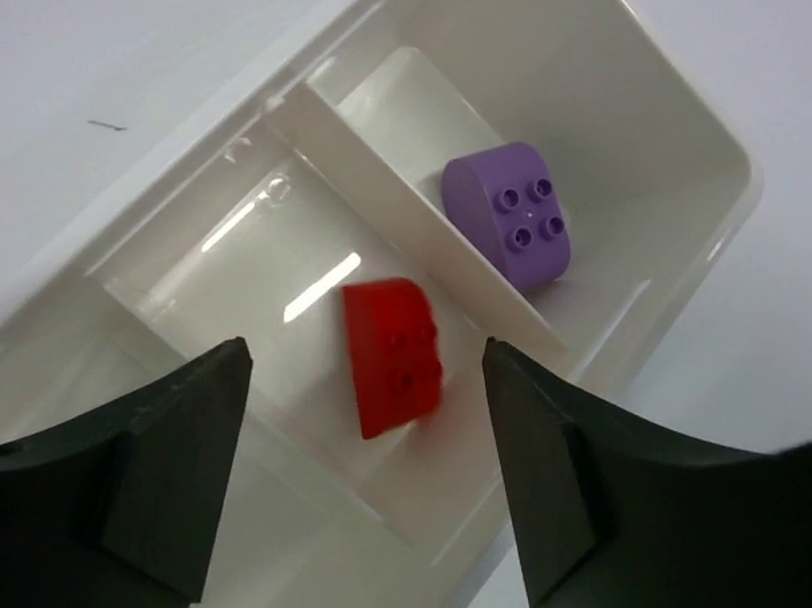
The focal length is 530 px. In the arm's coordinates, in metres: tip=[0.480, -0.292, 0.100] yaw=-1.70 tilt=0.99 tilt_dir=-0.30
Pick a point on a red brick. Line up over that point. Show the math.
Red brick: at (394, 354)
Going straight down, the gripper lands at: (325, 348)
Error right in the image: about 0.023 m
Error up in the image: about -0.002 m
Image right, in the arm's axes = (cos(yaw), sin(yaw)) = (cos(-1.70), sin(-1.70)) = (-0.129, -0.992)
Image up, in the arm's axes = (-sin(yaw), cos(yaw)) = (0.992, -0.129)
Move = error right * image right + error up * image up = 0.023 * (-0.129, -0.992) + (-0.002) * (0.992, -0.129) = (-0.005, -0.023) m
Target = tip + move = (0.480, -0.292) + (-0.005, -0.023) = (0.475, -0.315) m
Length of the move = sqrt((-0.005)^2 + (-0.023)^2) = 0.024 m
Lined up already (within 0.02 m)? 0.024 >= 0.02, so no
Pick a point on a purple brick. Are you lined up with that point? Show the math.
Purple brick: at (524, 216)
Going straight down, the gripper lands at: (325, 348)
Error right in the image: about 0.073 m
Error up in the image: about 0.052 m
Image right, in the arm's axes = (cos(yaw), sin(yaw)) = (cos(-1.70), sin(-1.70)) = (-0.129, -0.992)
Image up, in the arm's axes = (-sin(yaw), cos(yaw)) = (0.992, -0.129)
Move = error right * image right + error up * image up = 0.073 * (-0.129, -0.992) + 0.052 * (0.992, -0.129) = (0.042, -0.079) m
Target = tip + move = (0.480, -0.292) + (0.042, -0.079) = (0.522, -0.371) m
Length of the move = sqrt(0.042^2 + (-0.079)^2) = 0.089 m
Lined up (within 0.02 m)? 0.089 >= 0.02, so no
